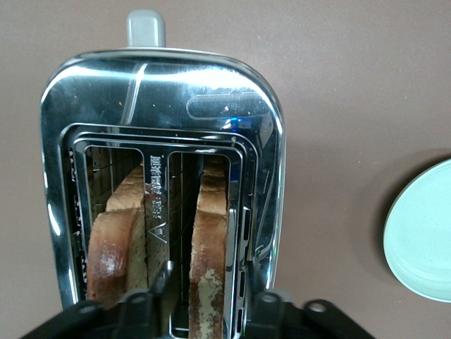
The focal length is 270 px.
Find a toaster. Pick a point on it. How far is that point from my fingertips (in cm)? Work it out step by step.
Where the fingertips would meet: pixel (210, 276), depth ≈ 16.4 cm
Toaster: pixel (148, 104), depth ≈ 14.9 cm
Ahead = object depth - fingertip depth = 14.9 - 16.4 = -1.5 cm
Right of the fingertips ≈ -3.3 cm
Down from the fingertips ≈ -9.9 cm
Distance = sqrt(ahead^2 + right^2 + down^2) = sqrt((-1.5)^2 + (-3.3)^2 + (-9.9)^2) = 10.5 cm
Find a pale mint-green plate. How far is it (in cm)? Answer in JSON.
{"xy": [417, 233], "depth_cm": 34.6}
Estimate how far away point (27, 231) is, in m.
0.397
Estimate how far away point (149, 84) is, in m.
0.146
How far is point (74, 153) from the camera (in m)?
0.164
